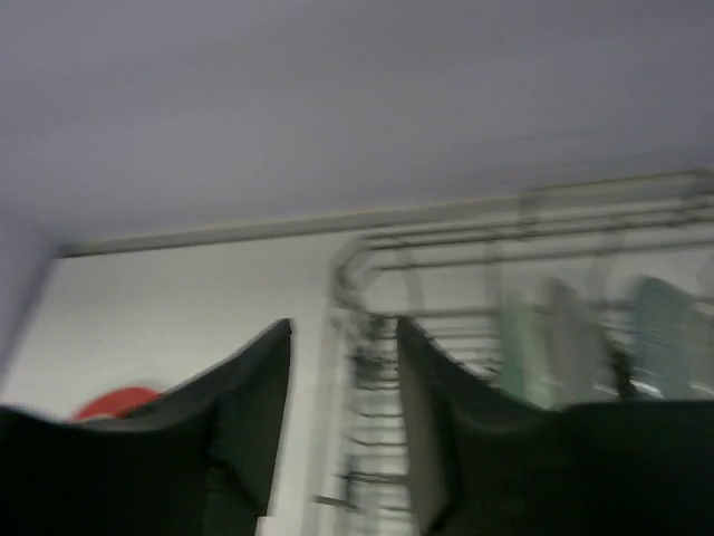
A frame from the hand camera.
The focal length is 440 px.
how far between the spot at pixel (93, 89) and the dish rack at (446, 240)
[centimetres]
45.1
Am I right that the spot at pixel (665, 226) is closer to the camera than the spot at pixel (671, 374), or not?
No.
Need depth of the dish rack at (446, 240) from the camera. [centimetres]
56.9
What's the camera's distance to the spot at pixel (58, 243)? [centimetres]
74.3
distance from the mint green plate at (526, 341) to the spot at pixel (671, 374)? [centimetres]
13.8
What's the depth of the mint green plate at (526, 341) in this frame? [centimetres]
48.4
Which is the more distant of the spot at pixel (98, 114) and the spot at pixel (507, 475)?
spot at pixel (98, 114)
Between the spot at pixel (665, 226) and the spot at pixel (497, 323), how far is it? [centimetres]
22.8
